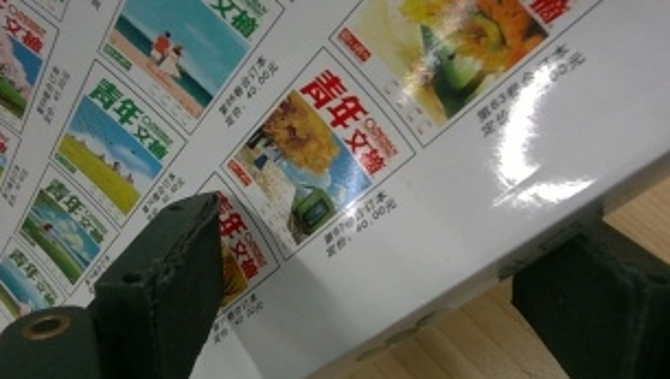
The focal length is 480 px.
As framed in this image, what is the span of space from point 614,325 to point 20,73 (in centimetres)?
14.4

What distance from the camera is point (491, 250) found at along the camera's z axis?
0.087 m

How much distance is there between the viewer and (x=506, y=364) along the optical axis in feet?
0.518

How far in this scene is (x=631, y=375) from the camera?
65 millimetres

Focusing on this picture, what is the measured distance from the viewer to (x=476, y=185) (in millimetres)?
88

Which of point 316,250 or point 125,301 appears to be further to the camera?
point 316,250

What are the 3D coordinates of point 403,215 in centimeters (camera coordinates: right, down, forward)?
(1.4, 0.5, 9.6)

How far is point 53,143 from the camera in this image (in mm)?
131

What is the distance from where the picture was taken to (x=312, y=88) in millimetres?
86

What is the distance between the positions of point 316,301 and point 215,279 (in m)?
0.021

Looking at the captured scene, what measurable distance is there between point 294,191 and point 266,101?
25mm

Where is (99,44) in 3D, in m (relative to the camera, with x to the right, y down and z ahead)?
(-0.052, -0.032, 0.105)

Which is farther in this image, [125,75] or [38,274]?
[38,274]

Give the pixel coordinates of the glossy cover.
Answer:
(305, 97)

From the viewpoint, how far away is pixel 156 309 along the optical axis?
0.216 ft

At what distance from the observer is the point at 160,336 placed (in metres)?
0.067

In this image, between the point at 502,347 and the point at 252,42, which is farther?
the point at 502,347

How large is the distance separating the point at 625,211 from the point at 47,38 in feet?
0.634
